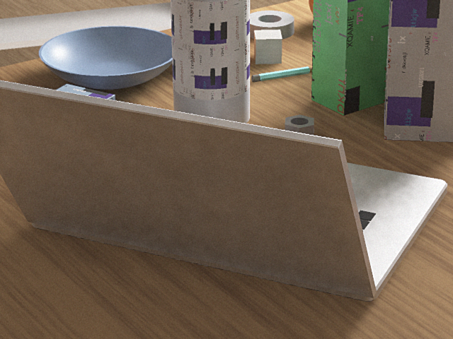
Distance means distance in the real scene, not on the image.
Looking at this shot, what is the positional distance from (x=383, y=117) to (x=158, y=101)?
267mm

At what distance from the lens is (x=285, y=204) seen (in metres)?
1.086

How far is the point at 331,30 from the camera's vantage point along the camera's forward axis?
1.511m

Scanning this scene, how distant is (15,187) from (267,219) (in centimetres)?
26.6

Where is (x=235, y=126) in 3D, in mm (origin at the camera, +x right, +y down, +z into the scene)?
(7, -33, 1024)

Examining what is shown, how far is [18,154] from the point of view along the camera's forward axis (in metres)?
1.186

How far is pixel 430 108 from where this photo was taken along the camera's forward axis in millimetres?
1452

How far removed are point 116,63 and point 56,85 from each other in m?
0.092

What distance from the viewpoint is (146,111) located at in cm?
105.2

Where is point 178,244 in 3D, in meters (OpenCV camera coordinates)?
(-0.044, 0.069, 1.215)

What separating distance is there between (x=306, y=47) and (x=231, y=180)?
679 mm

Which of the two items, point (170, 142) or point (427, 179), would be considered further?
point (427, 179)

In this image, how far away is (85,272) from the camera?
1.219 meters

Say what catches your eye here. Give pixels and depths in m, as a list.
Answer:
- pencil (281, 74): 1.637 m

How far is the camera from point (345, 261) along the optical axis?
44.35 inches

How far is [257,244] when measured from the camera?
3.804ft

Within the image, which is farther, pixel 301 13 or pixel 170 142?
pixel 301 13

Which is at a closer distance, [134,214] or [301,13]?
[134,214]
